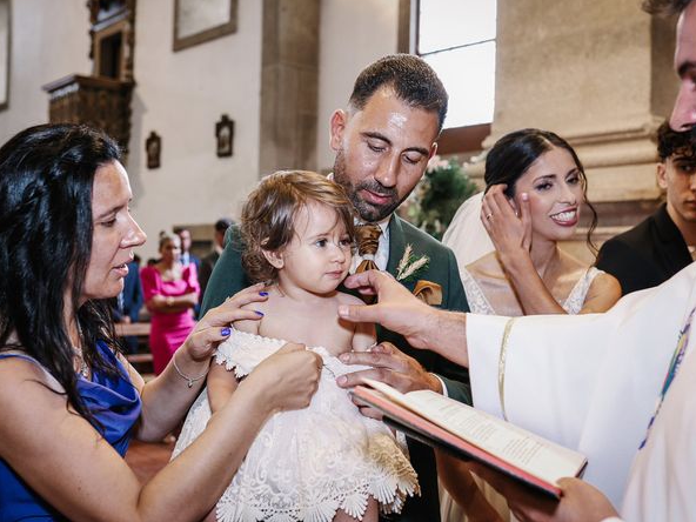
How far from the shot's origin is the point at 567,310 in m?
2.87

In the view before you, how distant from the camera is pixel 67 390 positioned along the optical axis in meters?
1.54

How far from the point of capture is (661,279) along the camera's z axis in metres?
3.17

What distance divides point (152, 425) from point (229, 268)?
498 millimetres

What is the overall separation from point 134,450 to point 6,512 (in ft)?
15.2

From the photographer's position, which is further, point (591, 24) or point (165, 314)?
point (165, 314)

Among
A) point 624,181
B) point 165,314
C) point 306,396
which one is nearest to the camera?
point 306,396

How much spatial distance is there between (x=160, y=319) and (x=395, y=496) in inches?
203

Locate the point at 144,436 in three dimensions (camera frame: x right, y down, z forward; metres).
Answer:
(-0.58, 0.50, 2.05)

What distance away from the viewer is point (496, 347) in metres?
2.00

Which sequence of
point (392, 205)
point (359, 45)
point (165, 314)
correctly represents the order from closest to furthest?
point (392, 205), point (165, 314), point (359, 45)

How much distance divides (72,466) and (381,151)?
4.16 ft

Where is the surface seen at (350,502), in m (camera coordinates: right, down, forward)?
(0.01, 0.59, 1.76)

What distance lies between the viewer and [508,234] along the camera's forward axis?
9.37ft

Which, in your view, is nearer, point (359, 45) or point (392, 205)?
point (392, 205)

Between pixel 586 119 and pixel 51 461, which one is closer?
pixel 51 461

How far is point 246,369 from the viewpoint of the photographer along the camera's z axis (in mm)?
1879

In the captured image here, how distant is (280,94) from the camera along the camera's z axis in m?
8.89

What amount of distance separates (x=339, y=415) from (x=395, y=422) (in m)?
0.59

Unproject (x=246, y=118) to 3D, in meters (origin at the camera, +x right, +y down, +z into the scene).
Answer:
(-1.35, -1.89, 9.50)

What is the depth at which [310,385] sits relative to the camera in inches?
69.3

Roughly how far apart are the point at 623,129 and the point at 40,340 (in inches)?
139

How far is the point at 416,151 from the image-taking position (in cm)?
226
